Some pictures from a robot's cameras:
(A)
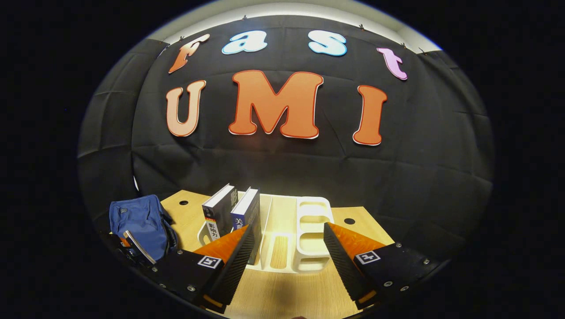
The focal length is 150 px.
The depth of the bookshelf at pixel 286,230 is 18.5 inches.
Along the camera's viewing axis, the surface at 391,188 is 22.6 inches out.
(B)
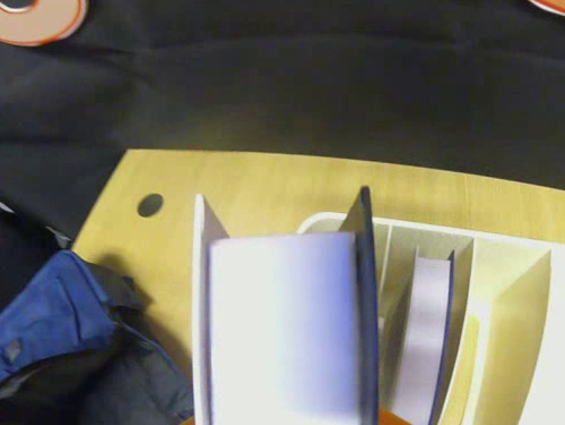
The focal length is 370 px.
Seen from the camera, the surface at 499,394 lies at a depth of 12.4 inches.
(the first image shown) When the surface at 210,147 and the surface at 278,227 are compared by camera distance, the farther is the surface at 210,147.
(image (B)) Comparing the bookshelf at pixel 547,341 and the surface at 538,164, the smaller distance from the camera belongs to the bookshelf at pixel 547,341.
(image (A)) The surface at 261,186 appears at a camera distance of 24.2 inches.
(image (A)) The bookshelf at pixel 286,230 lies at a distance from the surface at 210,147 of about 19.8 inches.
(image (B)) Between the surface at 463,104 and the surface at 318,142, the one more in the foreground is the surface at 463,104.
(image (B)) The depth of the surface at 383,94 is 14.7 inches.
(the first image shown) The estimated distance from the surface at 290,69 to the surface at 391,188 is 31.5 inches.
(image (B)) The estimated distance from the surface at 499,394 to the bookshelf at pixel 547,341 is 4.8 inches.
